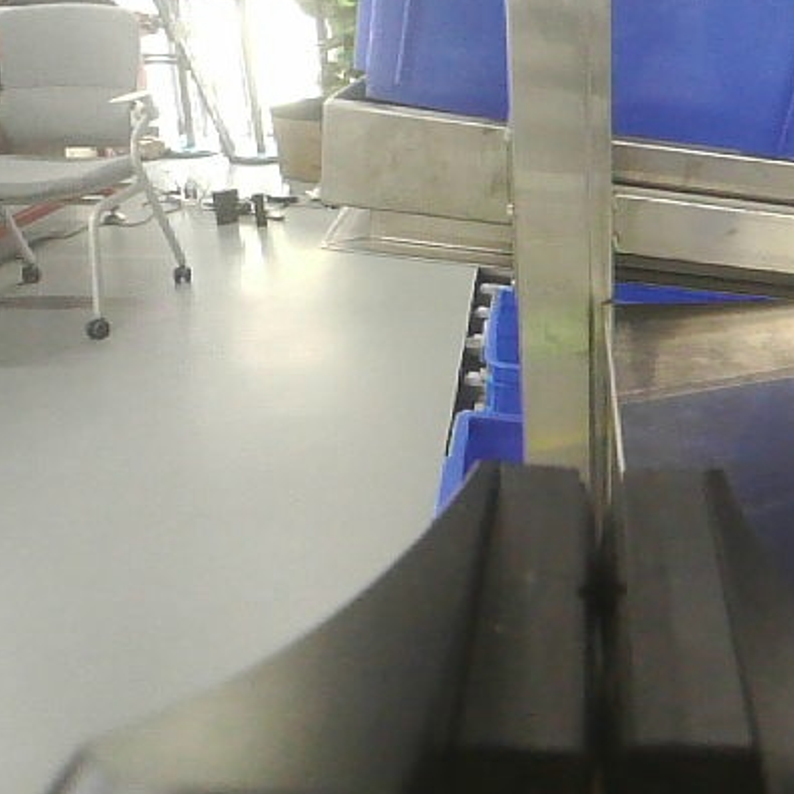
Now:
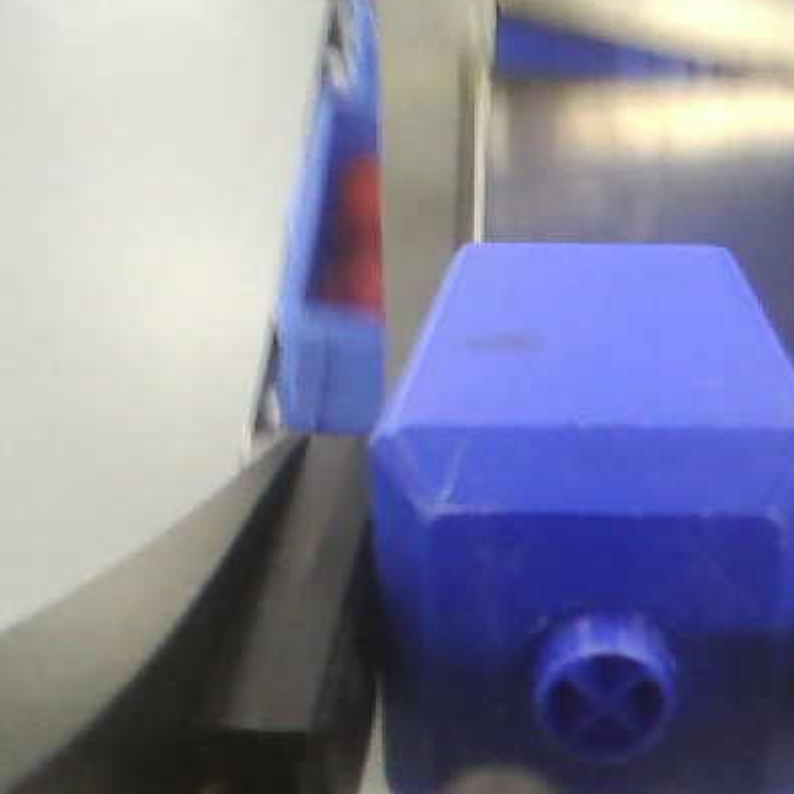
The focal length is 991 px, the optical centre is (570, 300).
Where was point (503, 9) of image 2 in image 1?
[620, 260]
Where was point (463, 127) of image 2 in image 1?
[596, 358]
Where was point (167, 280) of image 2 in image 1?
hidden
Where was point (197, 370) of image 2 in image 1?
hidden
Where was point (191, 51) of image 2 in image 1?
[340, 440]
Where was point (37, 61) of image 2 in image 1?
[206, 461]
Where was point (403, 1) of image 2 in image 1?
[539, 264]
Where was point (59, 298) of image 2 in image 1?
[214, 669]
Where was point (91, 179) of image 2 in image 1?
[248, 557]
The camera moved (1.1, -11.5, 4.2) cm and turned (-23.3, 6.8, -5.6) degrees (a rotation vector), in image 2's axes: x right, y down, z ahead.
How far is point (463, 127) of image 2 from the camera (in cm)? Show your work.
Match in image 1: (596, 358)
Lens distortion: small
Corrected for the turn = (596, 358) rotated by (23.3, -6.8, 5.6) degrees = (489, -64)
Parallax in y = -64 - 127 = -191 px
Pixels from centre = -64 - 300 = -364 px
Depth = (focal length * move down - pixels from centre * move ahead) / parallax = (991 * (-11.5) - (-364) * 4.2) / (-191) = (-11396.5 - (-1528.8)) / (-191) = -9867.7 / (-191) = 51.7 cm
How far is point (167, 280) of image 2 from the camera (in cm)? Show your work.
Match in image 1: hidden, so can't triangulate
Depth ~ 138.2 cm
